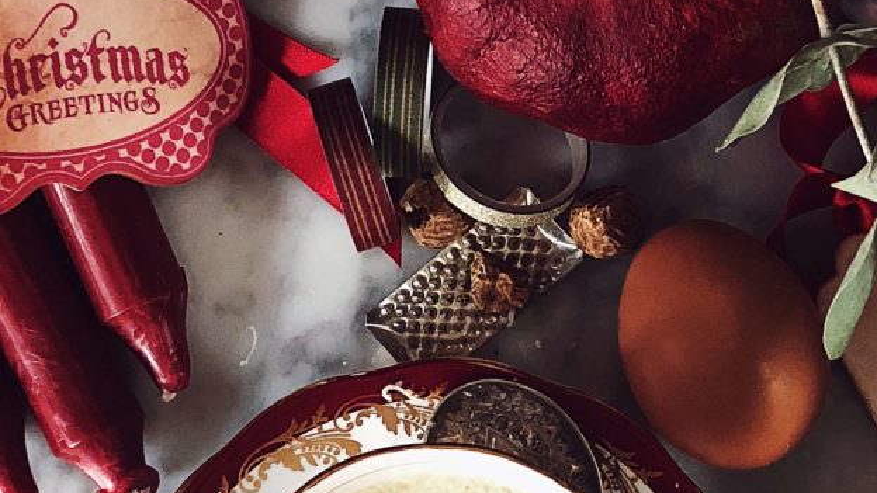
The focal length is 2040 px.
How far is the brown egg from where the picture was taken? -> About 436 mm.
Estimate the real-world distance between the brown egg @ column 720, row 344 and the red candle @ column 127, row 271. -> About 132 mm.
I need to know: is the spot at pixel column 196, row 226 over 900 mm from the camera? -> No.
